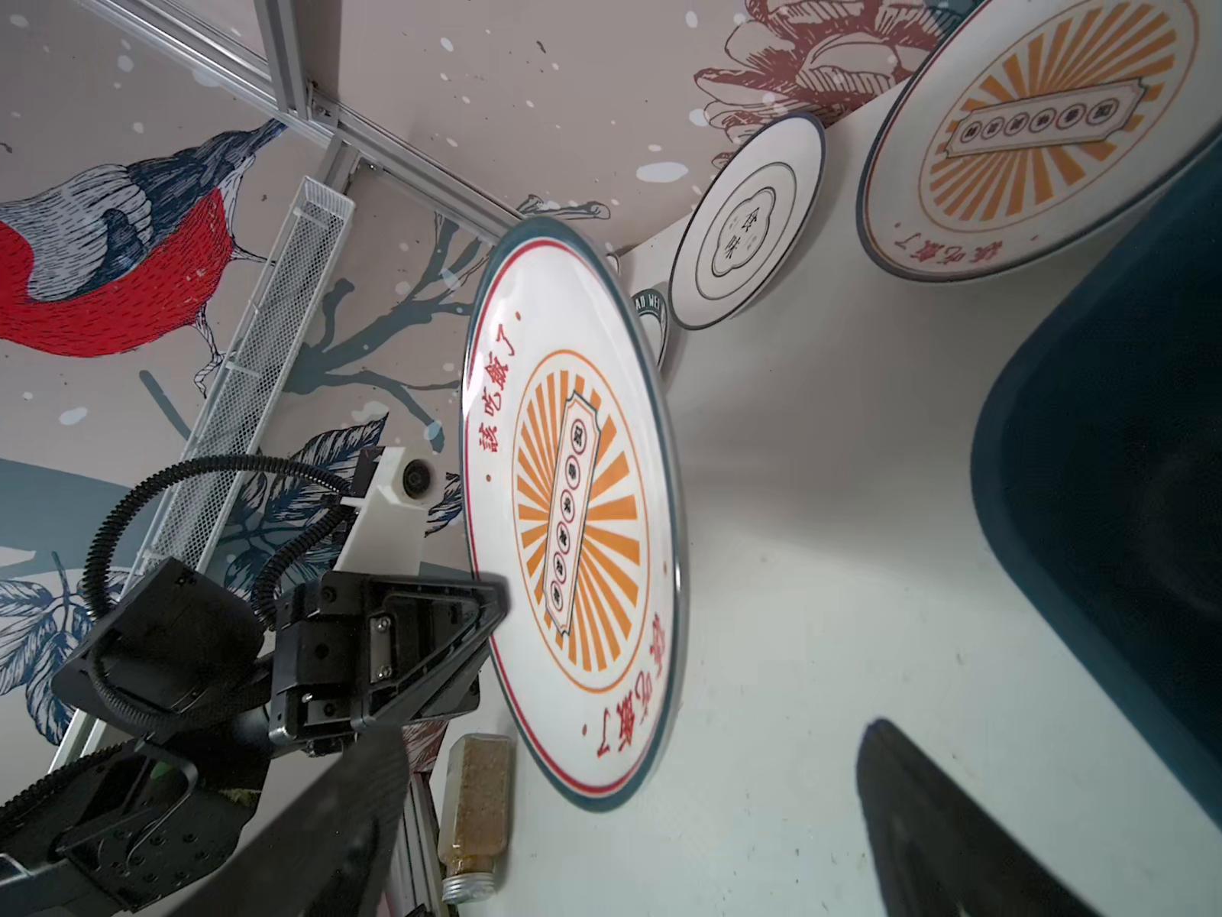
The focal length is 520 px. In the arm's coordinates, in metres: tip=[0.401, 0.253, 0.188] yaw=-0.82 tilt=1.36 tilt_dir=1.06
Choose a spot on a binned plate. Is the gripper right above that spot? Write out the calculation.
Binned plate: at (571, 485)
Going straight down, the gripper lands at: (1047, 825)
Error right in the picture ~ -0.037 m
Error up in the picture ~ 0.081 m
Picture right, in the arm's axes = (cos(yaw), sin(yaw)) = (cos(-0.82), sin(-0.82)) = (0.682, -0.731)
Picture up, in the arm's axes = (-sin(yaw), cos(yaw)) = (0.731, 0.682)
Move = error right * picture right + error up * picture up = -0.037 * (0.682, -0.731) + 0.081 * (0.731, 0.682) = (0.034, 0.082) m
New position = tip + move = (0.401, 0.253) + (0.034, 0.082) = (0.435, 0.335) m
Distance to move = sqrt(0.034**2 + 0.082**2) = 0.089 m
Lined up (within 0.02 m)? 0.089 >= 0.02, so no
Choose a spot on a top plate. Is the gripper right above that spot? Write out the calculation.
Top plate: at (750, 218)
Going straight down, the gripper lands at: (1047, 825)
Error right in the picture ~ -0.023 m
Error up in the picture ~ 0.411 m
Picture right, in the arm's axes = (cos(yaw), sin(yaw)) = (cos(-0.82), sin(-0.82)) = (0.682, -0.731)
Picture up, in the arm's axes = (-sin(yaw), cos(yaw)) = (0.731, 0.682)
Move = error right * picture right + error up * picture up = -0.023 * (0.682, -0.731) + 0.411 * (0.731, 0.682) = (0.285, 0.297) m
New position = tip + move = (0.401, 0.253) + (0.285, 0.297) = (0.686, 0.550) m
Distance to move = sqrt(0.285**2 + 0.297**2) = 0.412 m
Lined up (within 0.02 m)? 0.412 >= 0.02, so no
